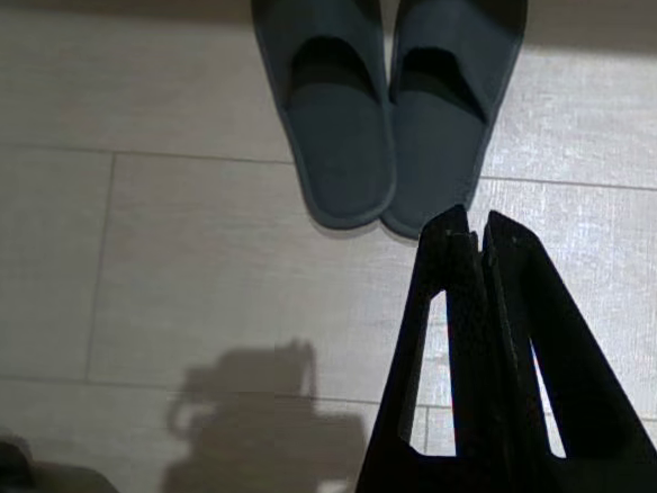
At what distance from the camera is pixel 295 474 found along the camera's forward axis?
1.956 ft

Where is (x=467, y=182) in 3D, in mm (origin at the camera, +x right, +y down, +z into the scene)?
(117, -54, 601)

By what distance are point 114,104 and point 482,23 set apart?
0.324 m

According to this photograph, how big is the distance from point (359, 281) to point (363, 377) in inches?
3.14

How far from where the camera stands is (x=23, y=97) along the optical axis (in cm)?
67.0

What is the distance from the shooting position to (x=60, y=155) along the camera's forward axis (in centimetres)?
65.8

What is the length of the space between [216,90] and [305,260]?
6.68 inches

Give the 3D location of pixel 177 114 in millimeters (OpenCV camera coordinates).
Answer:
(-129, -115, 653)

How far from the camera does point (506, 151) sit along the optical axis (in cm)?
61.6

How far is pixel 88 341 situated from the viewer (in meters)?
0.631

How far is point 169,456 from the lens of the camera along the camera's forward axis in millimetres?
609

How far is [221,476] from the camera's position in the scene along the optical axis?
602mm

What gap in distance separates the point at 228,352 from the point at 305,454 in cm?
10.5

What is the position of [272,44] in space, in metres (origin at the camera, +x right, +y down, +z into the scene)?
(-0.045, -0.171, 0.627)

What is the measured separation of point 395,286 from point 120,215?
0.793 ft

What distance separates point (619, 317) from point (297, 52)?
342 millimetres

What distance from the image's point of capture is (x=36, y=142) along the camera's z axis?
2.173 feet

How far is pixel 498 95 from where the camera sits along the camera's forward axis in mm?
609
